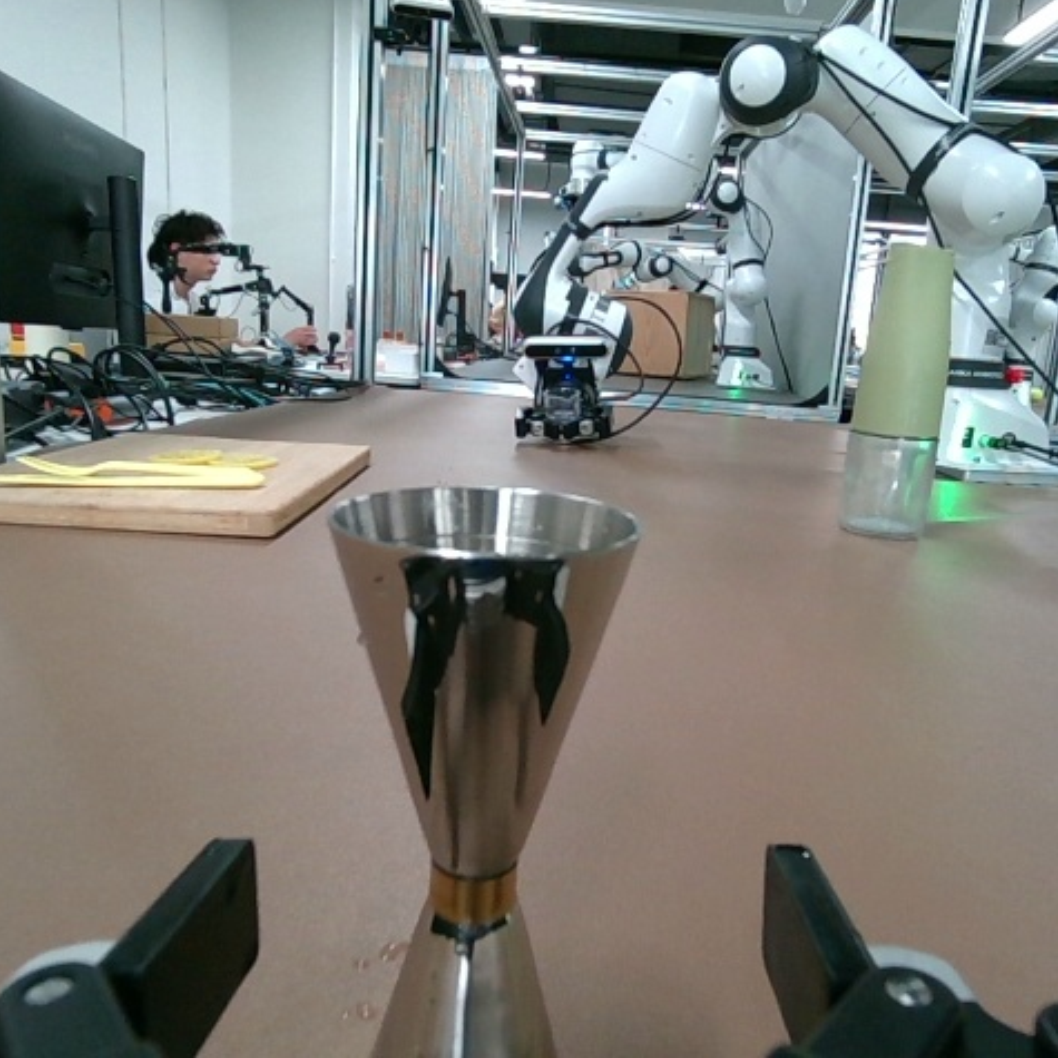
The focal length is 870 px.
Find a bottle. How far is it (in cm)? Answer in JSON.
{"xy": [889, 462], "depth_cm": 69.7}
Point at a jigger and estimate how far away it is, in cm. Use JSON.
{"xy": [484, 591], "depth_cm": 11.5}
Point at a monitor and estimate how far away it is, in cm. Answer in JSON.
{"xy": [63, 179], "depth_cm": 124.6}
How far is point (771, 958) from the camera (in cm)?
14.2
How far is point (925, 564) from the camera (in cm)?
62.3
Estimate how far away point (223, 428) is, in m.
1.072
